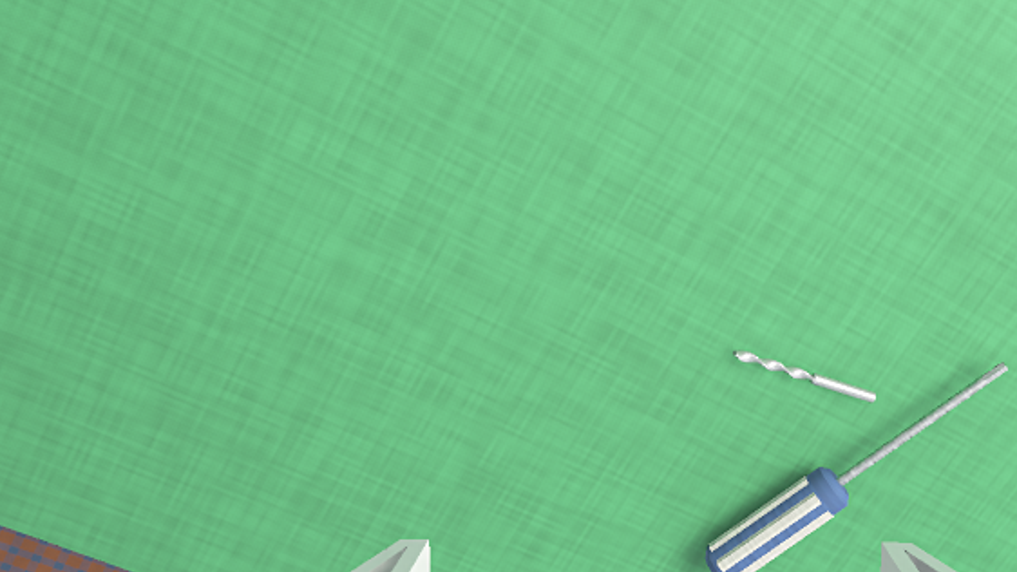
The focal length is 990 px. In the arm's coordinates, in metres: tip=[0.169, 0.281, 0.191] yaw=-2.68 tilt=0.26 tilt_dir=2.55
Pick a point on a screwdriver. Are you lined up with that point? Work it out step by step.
Screwdriver: at (809, 504)
Going straight down, the gripper lands at: (561, 118)
Offset right in the picture ~ 0.096 m
Offset up in the picture ~ -0.161 m
Picture right, in the arm's axes = (cos(yaw), sin(yaw)) = (cos(-2.68), sin(-2.68)) = (-0.895, -0.445)
Picture up, in the arm's axes = (-sin(yaw), cos(yaw)) = (0.445, -0.895)
Move = offset right * picture right + offset up * picture up = 0.096 * (-0.895, -0.445) + (-0.161) * (0.445, -0.895) = (-0.158, 0.101) m
New position = tip + move = (0.169, 0.281) + (-0.158, 0.101) = (0.011, 0.382) m
Length of the move = sqrt((-0.158)**2 + 0.101**2) = 0.188 m
Lined up (within 0.02 m)? 0.188 >= 0.02, so no
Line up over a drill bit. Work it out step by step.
Drill bit: at (813, 377)
Going straight down, the gripper lands at: (561, 118)
Offset right in the picture ~ 0.099 m
Offset up in the picture ~ -0.111 m
Picture right, in the arm's axes = (cos(yaw), sin(yaw)) = (cos(-2.68), sin(-2.68)) = (-0.895, -0.445)
Picture up, in the arm's axes = (-sin(yaw), cos(yaw)) = (0.445, -0.895)
Move = offset right * picture right + offset up * picture up = 0.099 * (-0.895, -0.445) + (-0.111) * (0.445, -0.895) = (-0.138, 0.055) m
New position = tip + move = (0.169, 0.281) + (-0.138, 0.055) = (0.031, 0.336) m
Length of the move = sqrt((-0.138)**2 + 0.055**2) = 0.149 m
Lined up before moving (within 0.02 m)? 0.149 >= 0.02, so no
